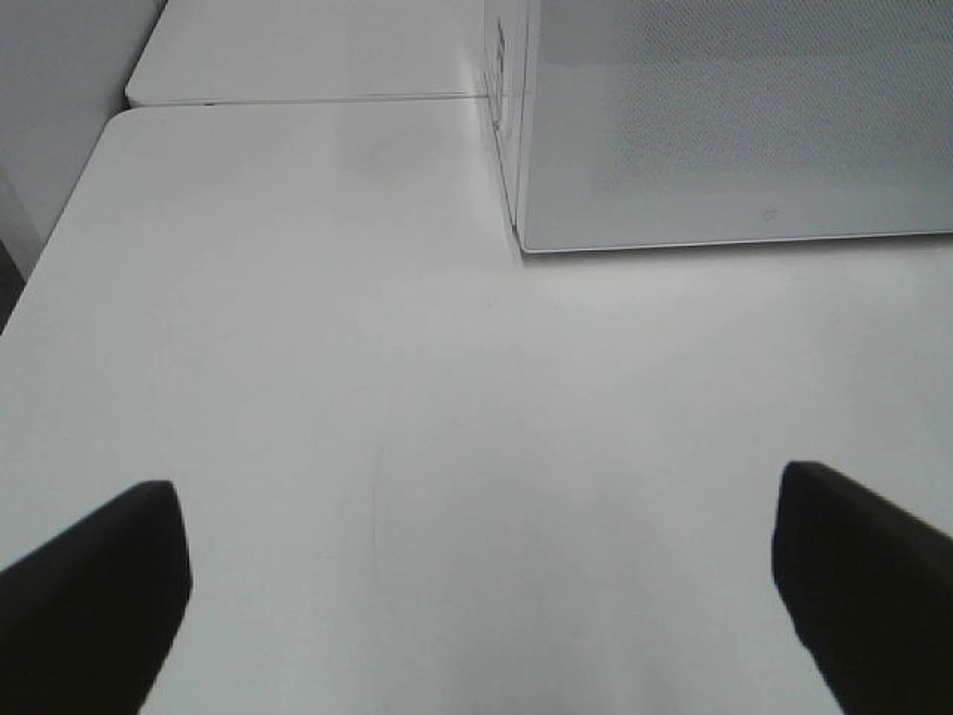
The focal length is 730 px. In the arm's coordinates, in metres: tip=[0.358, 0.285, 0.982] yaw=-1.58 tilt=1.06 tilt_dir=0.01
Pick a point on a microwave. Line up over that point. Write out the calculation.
Microwave: at (660, 122)
Where the gripper would land: below the picture
Gap right in the picture ~ 0.117 m
Gap up in the picture ~ 0.345 m
Picture right, in the arm's axes = (cos(yaw), sin(yaw)) = (cos(-1.58), sin(-1.58)) = (-0.009, -1.000)
Picture up, in the arm's axes = (-sin(yaw), cos(yaw)) = (1.000, -0.009)
Move = gap right * picture right + gap up * picture up = 0.117 * (-0.009, -1.000) + 0.345 * (1.000, -0.009) = (0.344, -0.120) m
Goal = tip + move = (0.358, 0.285) + (0.344, -0.120) = (0.702, 0.165) m
Length of the move = sqrt(0.344**2 + (-0.120)**2) = 0.364 m
Lined up already (within 0.02 m)? 0.364 >= 0.02, so no
